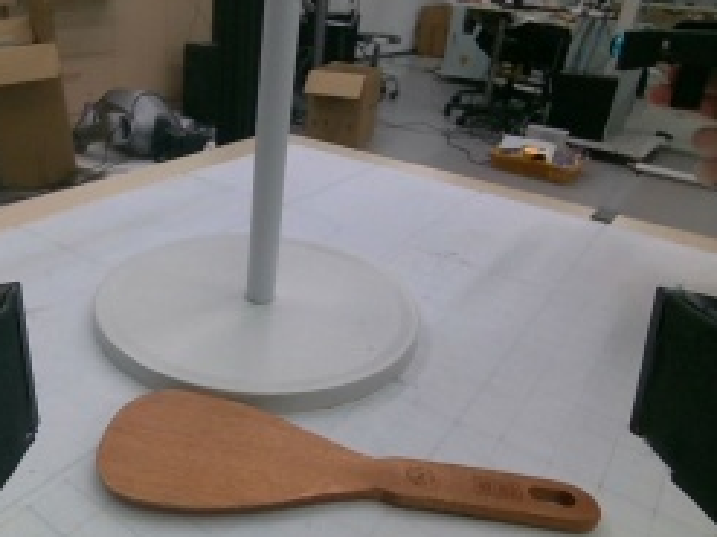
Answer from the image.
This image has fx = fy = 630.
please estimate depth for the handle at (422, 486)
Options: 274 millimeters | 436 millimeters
274 millimeters
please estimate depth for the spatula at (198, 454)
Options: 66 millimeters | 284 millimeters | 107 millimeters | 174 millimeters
284 millimeters
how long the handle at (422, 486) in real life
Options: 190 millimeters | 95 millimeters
95 millimeters
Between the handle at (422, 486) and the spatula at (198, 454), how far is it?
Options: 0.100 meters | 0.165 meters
0.100 meters
